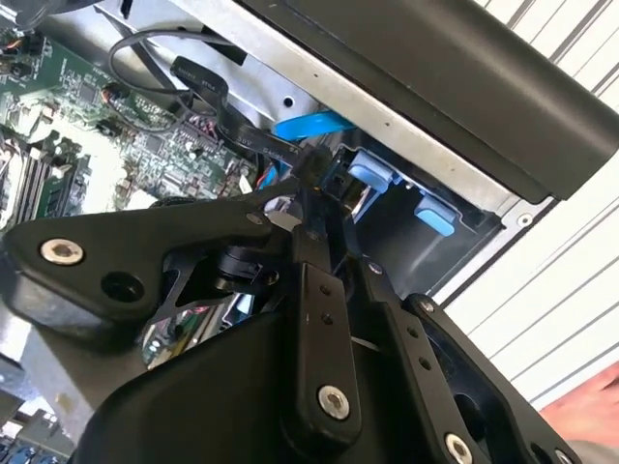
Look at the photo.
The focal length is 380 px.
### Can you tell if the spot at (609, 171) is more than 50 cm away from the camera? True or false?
False.

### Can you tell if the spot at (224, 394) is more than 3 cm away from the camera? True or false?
True.

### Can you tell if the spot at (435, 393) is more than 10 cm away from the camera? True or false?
False.

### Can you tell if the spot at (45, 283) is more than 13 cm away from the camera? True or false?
False.

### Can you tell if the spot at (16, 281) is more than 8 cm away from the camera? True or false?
False.

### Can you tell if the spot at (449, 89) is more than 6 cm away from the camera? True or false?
True.

